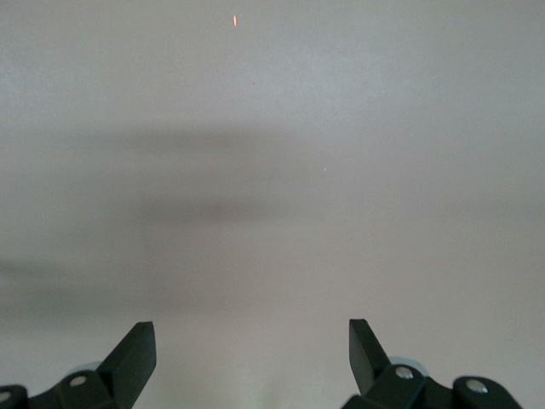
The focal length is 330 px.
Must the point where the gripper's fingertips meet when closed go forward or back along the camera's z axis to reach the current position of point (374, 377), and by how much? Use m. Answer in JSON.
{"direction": "back", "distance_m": 0.051}

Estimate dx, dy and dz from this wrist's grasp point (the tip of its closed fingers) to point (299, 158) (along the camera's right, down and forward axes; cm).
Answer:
(4.6, -12.7, 31.2)

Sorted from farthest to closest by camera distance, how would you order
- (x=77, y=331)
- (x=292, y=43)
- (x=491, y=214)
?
1. (x=77, y=331)
2. (x=491, y=214)
3. (x=292, y=43)

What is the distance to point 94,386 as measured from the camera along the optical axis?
0.332 ft

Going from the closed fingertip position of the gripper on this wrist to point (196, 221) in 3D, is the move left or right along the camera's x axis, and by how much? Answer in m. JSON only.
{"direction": "left", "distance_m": 0.108}

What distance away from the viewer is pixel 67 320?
21.25 inches

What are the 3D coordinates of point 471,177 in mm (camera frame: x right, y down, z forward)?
(295, -42, 490)

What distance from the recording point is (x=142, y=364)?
135 millimetres

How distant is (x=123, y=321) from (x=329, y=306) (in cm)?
34.1

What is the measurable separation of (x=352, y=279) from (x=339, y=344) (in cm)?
12.7

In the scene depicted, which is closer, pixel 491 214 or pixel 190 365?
pixel 491 214

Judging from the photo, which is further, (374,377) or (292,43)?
(292,43)

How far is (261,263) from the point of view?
0.521m

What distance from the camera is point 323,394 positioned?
59.8 centimetres

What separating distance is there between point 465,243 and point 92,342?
63.6 centimetres

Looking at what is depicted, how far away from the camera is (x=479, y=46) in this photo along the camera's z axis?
0.439 metres

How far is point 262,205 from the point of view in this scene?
49.4 centimetres

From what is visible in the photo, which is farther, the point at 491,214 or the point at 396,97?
the point at 491,214

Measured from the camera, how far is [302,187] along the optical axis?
0.488 meters

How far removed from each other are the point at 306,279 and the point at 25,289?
1.480 feet

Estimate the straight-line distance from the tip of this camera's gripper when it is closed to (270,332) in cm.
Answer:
42.3

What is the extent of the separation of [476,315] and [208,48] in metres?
0.600

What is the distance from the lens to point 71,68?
433 mm

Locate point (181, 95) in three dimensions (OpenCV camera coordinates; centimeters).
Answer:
(-12.6, -15.1, 44.7)

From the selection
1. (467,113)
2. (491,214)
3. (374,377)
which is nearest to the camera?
(374,377)

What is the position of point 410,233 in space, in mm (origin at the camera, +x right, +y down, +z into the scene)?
(211, 44, 513)

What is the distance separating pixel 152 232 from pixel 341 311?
332 millimetres
